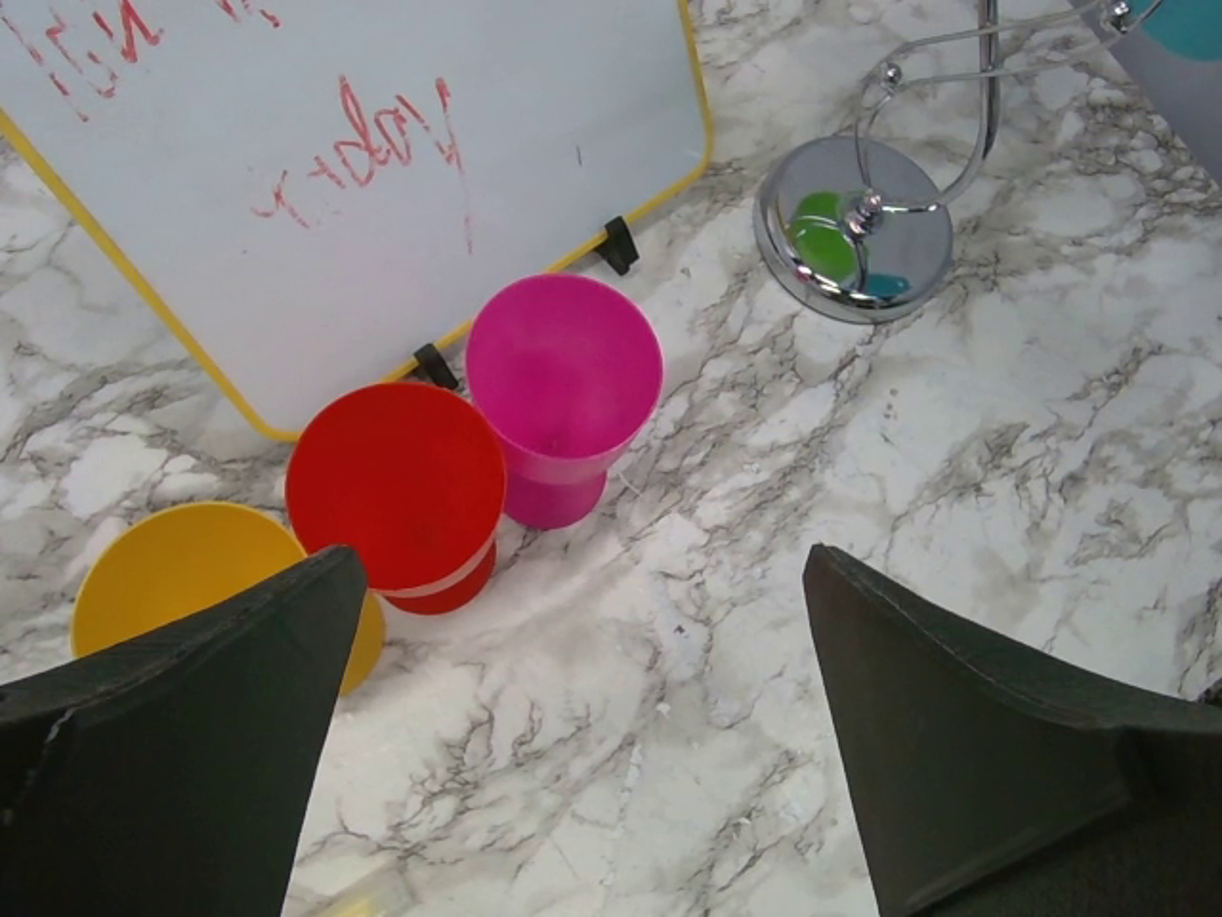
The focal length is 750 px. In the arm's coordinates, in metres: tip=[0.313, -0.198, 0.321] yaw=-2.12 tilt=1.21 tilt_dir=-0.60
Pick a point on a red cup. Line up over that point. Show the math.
Red cup: pixel (396, 472)
Where the gripper would land: (527, 668)
Gap right in the picture ≈ -0.068 m
Gap up in the picture ≈ 0.078 m
Picture right, in the arm's axes = (cos(yaw), sin(yaw)) = (cos(-2.12), sin(-2.12)) = (-0.522, -0.853)
Picture up, in the arm's axes = (-sin(yaw), cos(yaw)) = (0.853, -0.522)
Move = gap right × picture right + gap up × picture up = -0.068 × (-0.522, -0.853) + 0.078 × (0.853, -0.522) = (0.102, 0.017) m
Goal = tip + move = (0.313, -0.198) + (0.102, 0.017) = (0.415, -0.181) m
Length of the move = √(0.102² + 0.017²) = 0.103 m
Already lined up (within 0.02 m)? 0.103 ≥ 0.02, so no
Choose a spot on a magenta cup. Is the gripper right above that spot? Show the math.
Magenta cup: pixel (562, 352)
Where the gripper would land: (527, 668)
Gap right in the picture ≈ 0.007 m
Gap up in the picture ≈ 0.145 m
Picture right, in the arm's axes = (cos(yaw), sin(yaw)) = (cos(-2.12), sin(-2.12)) = (-0.522, -0.853)
Picture up, in the arm's axes = (-sin(yaw), cos(yaw)) = (0.853, -0.522)
Move = gap right × picture right + gap up × picture up = 0.007 × (-0.522, -0.853) + 0.145 × (0.853, -0.522) = (0.120, -0.082) m
Goal = tip + move = (0.313, -0.198) + (0.120, -0.082) = (0.433, -0.280) m
Length of the move = √(0.120² + (-0.082)²) = 0.145 m
Lined up (within 0.02 m)? 0.145 ≥ 0.02, so no
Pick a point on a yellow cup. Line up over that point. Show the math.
Yellow cup: pixel (193, 554)
Where the gripper would land: (527, 668)
Gap right in the picture ≈ -0.140 m
Gap up in the picture ≈ 0.033 m
Picture right, in the arm's axes = (cos(yaw), sin(yaw)) = (cos(-2.12), sin(-2.12)) = (-0.522, -0.853)
Picture up, in the arm's axes = (-sin(yaw), cos(yaw)) = (0.853, -0.522)
Move = gap right × picture right + gap up × picture up = -0.140 × (-0.522, -0.853) + 0.033 × (0.853, -0.522) = (0.101, 0.102) m
Goal = tip + move = (0.313, -0.198) + (0.101, 0.102) = (0.414, -0.096) m
Length of the move = √(0.101² + 0.102²) = 0.144 m
Already lined up (within 0.02 m)? 0.144 ≥ 0.02, so no
